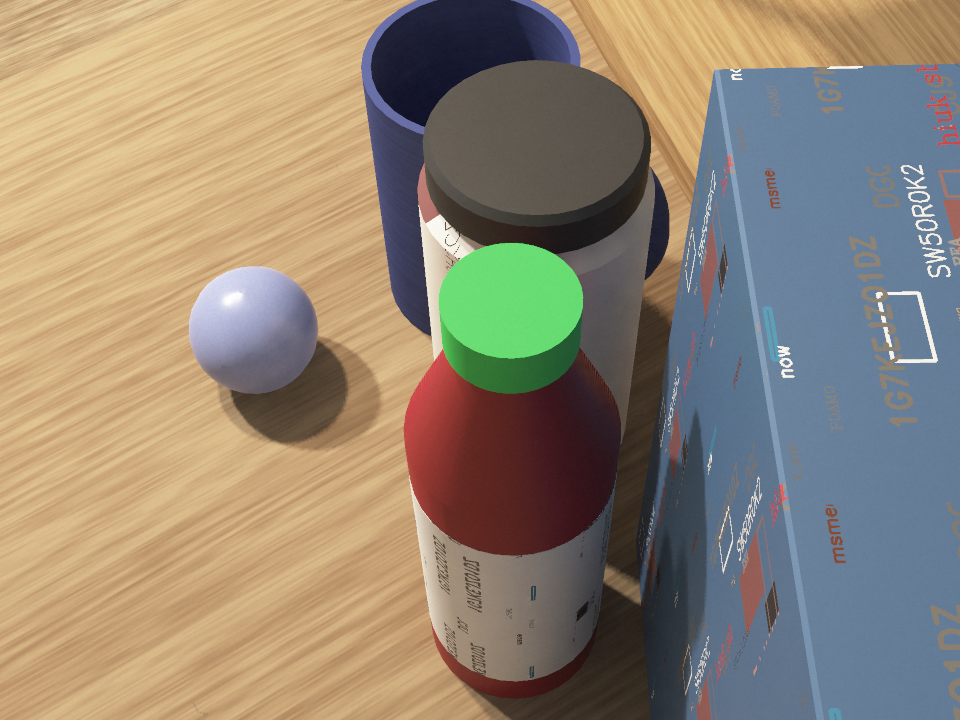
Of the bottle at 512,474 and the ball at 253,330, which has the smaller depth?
That's the bottle.
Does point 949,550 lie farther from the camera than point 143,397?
No
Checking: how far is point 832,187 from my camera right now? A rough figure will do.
Somewhere near 23 cm.
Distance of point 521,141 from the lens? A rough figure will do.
Roughly 32 cm.
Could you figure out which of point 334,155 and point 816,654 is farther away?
I'd go with point 334,155.
